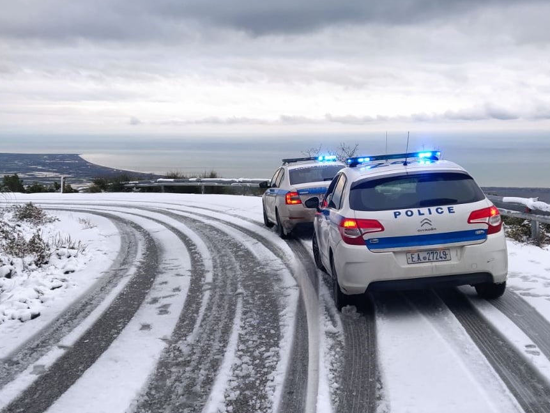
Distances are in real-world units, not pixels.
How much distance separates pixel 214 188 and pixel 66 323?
22854mm

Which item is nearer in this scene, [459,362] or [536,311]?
[459,362]

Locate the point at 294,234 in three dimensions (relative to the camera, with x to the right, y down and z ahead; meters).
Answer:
(0.42, 0.61, 12.22)

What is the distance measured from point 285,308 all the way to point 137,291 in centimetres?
234

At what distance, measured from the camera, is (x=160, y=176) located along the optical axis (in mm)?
29961

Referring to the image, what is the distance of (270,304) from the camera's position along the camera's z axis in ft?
22.7

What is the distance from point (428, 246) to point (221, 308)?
2519mm

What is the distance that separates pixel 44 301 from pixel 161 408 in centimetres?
392

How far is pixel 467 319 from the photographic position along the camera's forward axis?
593cm

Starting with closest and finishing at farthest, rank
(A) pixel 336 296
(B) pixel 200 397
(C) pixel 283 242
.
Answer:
(B) pixel 200 397, (A) pixel 336 296, (C) pixel 283 242

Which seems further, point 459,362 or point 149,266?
point 149,266

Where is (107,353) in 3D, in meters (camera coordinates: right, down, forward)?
(-1.57, 1.38, 5.36)

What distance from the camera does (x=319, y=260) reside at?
8.34 metres

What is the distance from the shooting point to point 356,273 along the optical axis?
20.0ft

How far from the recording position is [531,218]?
10.0 meters

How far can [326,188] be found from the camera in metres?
12.1

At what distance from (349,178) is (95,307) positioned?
3523 millimetres

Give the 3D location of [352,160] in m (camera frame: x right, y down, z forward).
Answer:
(1.06, -0.61, 7.70)

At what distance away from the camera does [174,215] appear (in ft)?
56.3

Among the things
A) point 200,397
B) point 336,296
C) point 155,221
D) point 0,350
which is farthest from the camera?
point 155,221

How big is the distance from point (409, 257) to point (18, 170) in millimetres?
18258

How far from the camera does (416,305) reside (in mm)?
6569

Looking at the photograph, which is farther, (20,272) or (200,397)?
(20,272)
